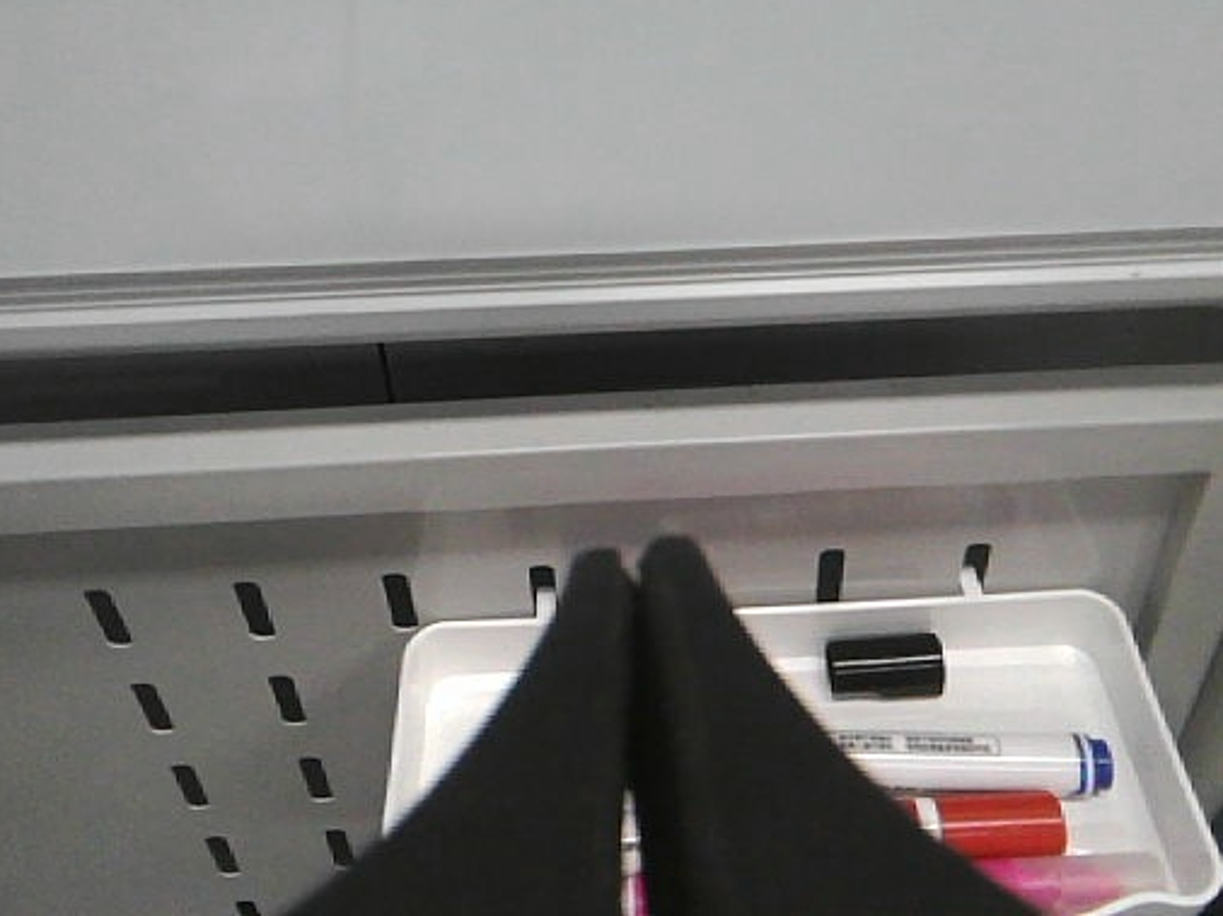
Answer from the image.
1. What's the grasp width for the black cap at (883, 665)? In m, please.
0.018 meters.
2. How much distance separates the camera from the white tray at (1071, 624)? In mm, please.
334 millimeters.
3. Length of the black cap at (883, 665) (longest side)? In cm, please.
3.2 centimeters.
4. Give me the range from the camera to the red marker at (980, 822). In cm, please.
29.4 centimeters.
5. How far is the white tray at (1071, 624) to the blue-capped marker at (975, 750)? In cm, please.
4.9 centimeters.
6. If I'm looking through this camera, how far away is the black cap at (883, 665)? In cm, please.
32.8 centimeters.
